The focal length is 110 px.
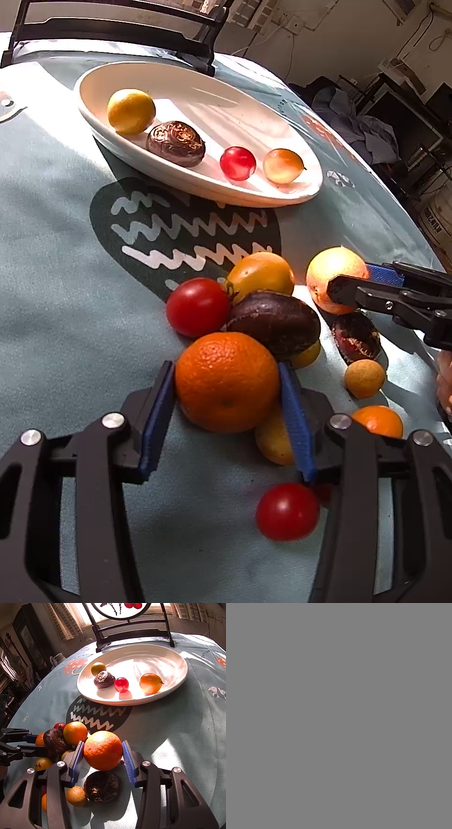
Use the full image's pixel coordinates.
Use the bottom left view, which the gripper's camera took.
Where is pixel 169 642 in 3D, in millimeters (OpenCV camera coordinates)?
(231, -288, 302)

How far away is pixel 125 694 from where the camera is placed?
19.3cm

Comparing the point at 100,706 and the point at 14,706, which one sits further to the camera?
the point at 14,706

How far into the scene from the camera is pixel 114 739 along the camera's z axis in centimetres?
10.8

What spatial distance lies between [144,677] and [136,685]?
0.145ft

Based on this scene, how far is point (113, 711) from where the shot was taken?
184 millimetres

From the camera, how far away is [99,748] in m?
0.10

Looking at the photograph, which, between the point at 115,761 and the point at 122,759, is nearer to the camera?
the point at 115,761

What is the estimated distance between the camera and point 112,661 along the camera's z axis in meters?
0.29

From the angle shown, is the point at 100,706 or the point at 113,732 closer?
the point at 113,732

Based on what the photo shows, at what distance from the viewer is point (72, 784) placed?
0.199ft

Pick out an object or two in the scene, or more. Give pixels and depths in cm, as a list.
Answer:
- dark wrinkled fruit [102,786]: 9.5 cm
- white plate [177,660]: 19.2 cm

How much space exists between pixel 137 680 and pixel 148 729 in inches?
4.53

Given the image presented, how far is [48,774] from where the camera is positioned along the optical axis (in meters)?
0.06

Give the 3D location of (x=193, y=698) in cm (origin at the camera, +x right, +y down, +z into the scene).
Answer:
(13.9, -3.0, 14.2)

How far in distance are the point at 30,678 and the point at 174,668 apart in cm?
214.5

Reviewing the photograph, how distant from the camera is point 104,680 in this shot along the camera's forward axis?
20.5 centimetres

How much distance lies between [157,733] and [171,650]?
22.5 cm
